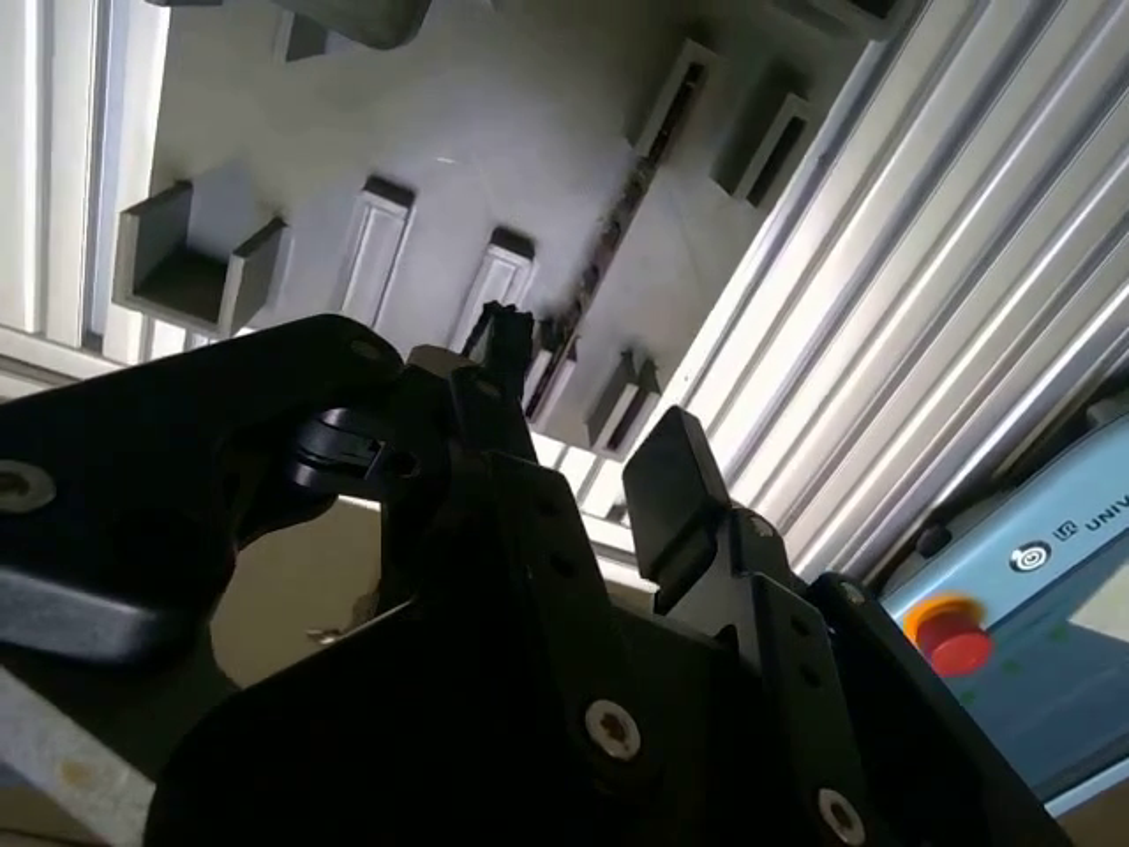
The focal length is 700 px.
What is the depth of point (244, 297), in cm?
23.6
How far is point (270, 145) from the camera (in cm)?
23.6
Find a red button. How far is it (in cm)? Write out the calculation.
Position in the image: (955, 643)
Edge pixels: (934, 616), (975, 670)
Size in the image = √((975 - 934)² + (670 - 616)²) = 68 px
Actual size ≈ 2.9 cm
Depth = focal length · actual size / size in the image = 700 · 2.9 / 68 = 29.9 cm
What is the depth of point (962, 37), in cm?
22.9
